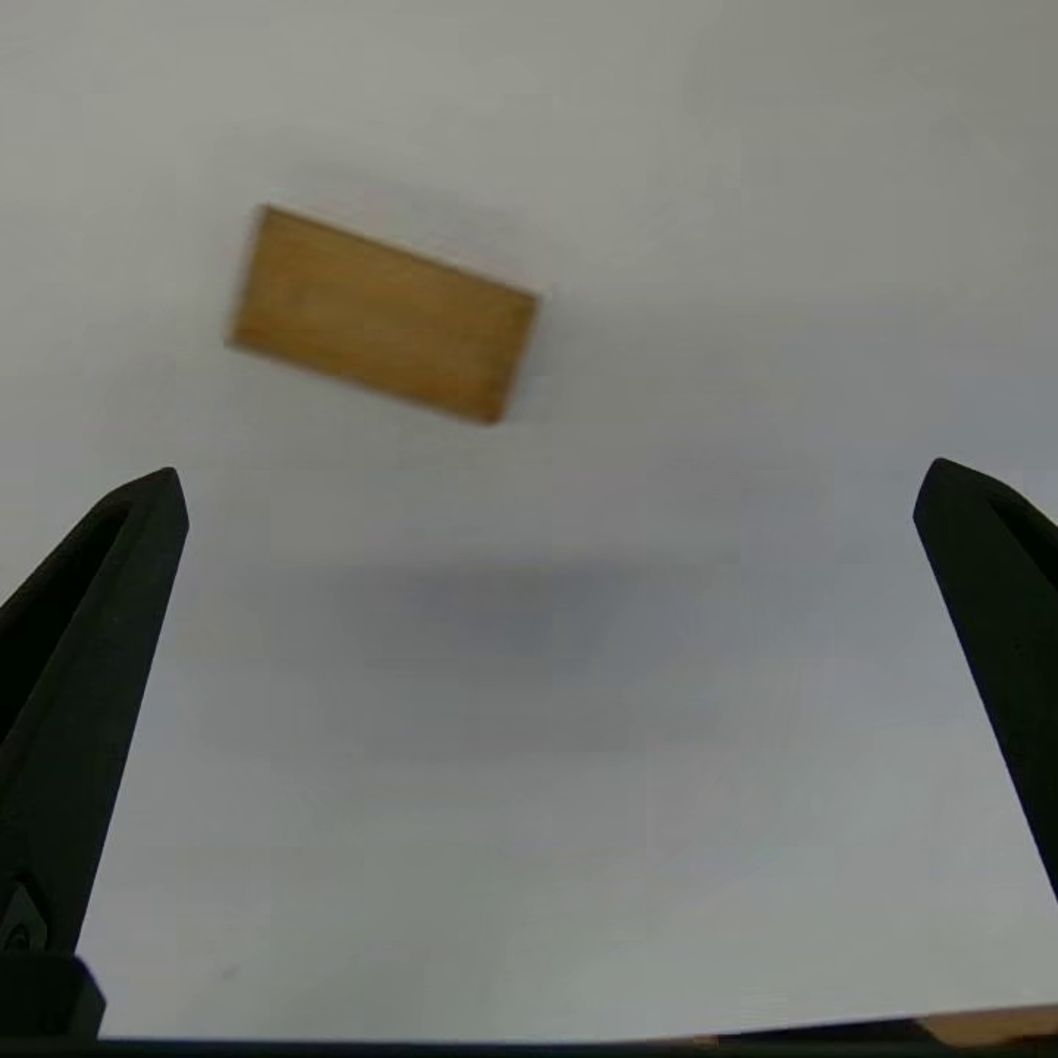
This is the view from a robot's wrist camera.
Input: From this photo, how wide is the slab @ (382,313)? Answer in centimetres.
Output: Roughly 2.9 cm.
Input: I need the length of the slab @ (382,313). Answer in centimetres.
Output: Somewhere around 6.0 cm.
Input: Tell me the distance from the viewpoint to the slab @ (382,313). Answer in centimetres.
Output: Estimated at 20.4 cm.
